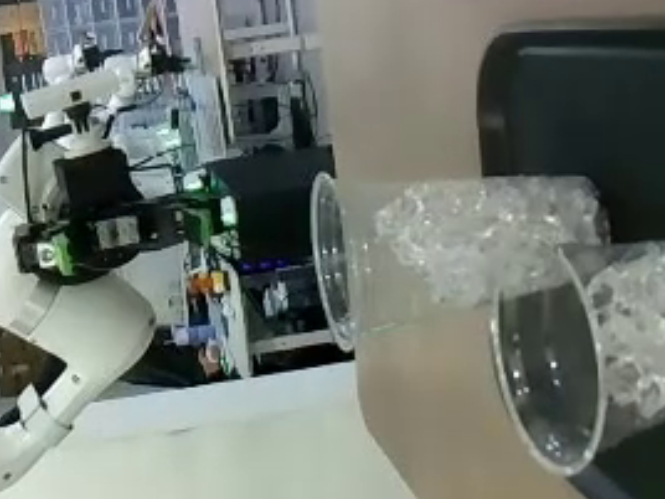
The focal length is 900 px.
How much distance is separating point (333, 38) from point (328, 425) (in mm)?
1206

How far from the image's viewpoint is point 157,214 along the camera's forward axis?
644 mm

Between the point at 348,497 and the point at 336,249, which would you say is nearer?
the point at 336,249

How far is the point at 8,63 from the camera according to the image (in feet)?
21.390

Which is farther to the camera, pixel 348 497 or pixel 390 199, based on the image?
pixel 348 497

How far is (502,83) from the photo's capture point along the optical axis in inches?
21.95

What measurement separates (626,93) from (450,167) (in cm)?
25.5

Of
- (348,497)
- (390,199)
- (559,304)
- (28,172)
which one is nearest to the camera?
(559,304)

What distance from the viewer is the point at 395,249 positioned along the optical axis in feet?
1.455

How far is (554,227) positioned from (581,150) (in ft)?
0.188

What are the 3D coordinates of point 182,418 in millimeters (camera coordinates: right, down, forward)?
(-332, 378, 1941)

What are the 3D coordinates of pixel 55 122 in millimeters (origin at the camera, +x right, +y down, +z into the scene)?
(-212, -101, 661)

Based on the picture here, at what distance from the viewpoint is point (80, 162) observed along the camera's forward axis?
647mm

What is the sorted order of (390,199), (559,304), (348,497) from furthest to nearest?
1. (348,497)
2. (390,199)
3. (559,304)

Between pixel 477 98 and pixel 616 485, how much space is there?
0.256m

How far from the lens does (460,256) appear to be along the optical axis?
439 millimetres

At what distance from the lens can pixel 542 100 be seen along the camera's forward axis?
518mm

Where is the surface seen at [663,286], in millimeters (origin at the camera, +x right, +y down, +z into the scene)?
(126, 12, 321)

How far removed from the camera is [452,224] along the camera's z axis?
44.2 cm

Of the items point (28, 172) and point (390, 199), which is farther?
point (28, 172)

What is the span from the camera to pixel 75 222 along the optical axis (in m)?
0.655

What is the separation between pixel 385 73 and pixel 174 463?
4.339 feet

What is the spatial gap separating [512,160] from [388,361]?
15.50 inches
